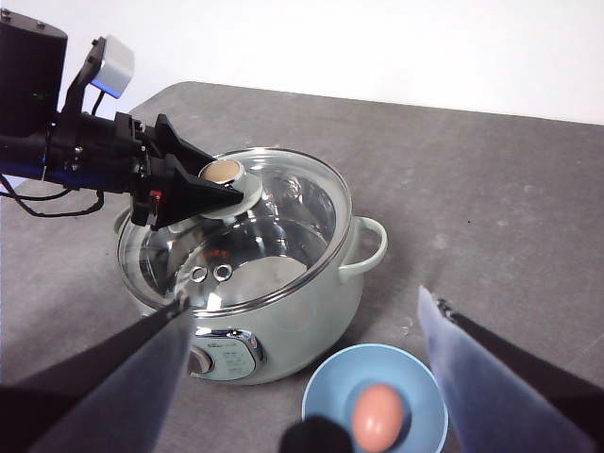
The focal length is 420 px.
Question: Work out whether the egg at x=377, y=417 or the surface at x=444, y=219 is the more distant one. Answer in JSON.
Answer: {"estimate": "surface at x=444, y=219"}

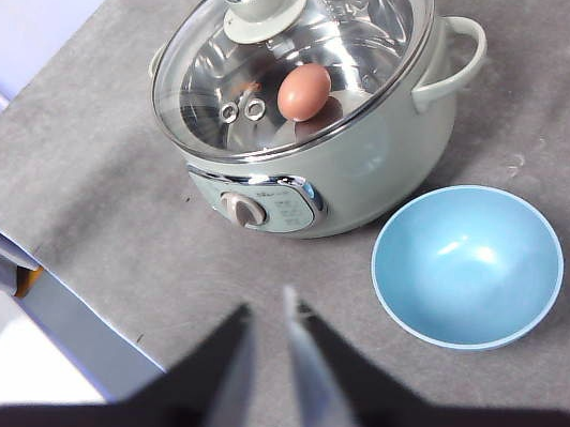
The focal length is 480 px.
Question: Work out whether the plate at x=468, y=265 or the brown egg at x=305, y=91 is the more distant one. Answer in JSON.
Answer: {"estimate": "brown egg"}

